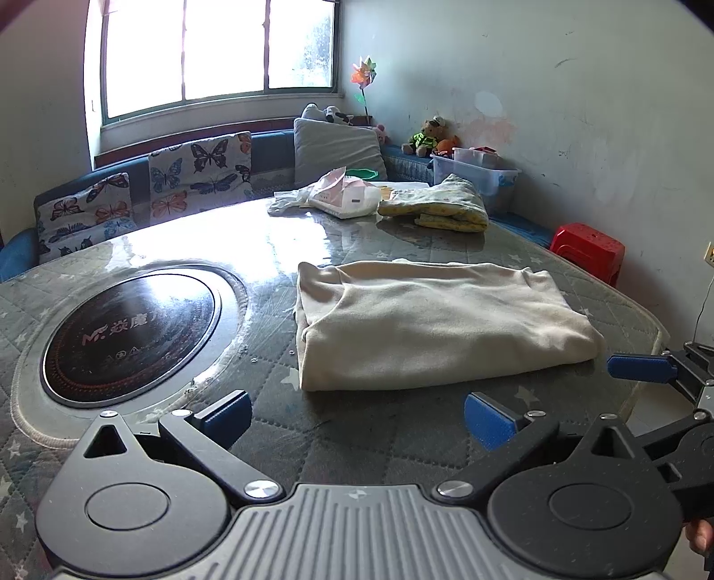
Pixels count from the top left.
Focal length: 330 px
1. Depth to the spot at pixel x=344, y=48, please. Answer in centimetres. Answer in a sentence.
From the viewpoint of this photo, the spot at pixel x=344, y=48 is 220.5 centimetres away.
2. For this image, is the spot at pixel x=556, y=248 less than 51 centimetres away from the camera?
Nope
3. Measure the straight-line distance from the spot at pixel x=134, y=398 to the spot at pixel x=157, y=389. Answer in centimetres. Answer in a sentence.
Measured point to point, the spot at pixel x=134, y=398 and the spot at pixel x=157, y=389 are 2.3 centimetres apart.
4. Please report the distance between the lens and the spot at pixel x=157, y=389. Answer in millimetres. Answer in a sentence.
The spot at pixel x=157, y=389 sits 231 millimetres from the camera.
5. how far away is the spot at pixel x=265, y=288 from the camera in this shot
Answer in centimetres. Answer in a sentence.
Measured from the camera, the spot at pixel x=265, y=288 is 35.5 centimetres away.
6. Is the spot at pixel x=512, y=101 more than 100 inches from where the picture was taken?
Nope
